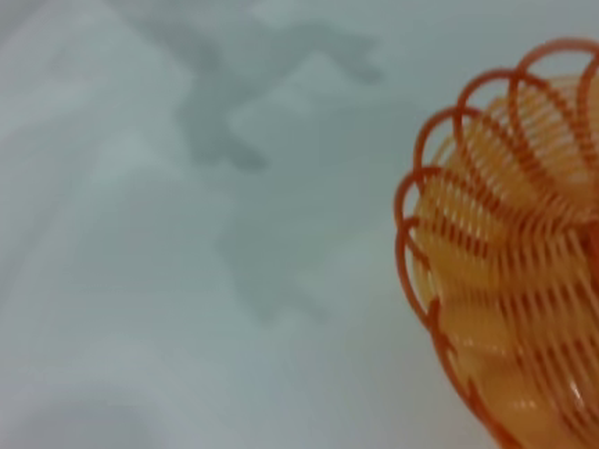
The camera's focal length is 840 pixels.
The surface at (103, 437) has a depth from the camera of 0.326 m.
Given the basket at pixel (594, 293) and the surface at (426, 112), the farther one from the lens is the surface at (426, 112).
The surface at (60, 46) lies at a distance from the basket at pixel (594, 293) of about 0.372 m.
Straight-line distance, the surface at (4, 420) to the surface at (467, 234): 0.200 m.
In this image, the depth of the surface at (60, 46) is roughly 0.533 m.
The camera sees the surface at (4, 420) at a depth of 0.345 m.
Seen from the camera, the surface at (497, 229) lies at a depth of 0.323 m.
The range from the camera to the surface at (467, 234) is 0.318 m.
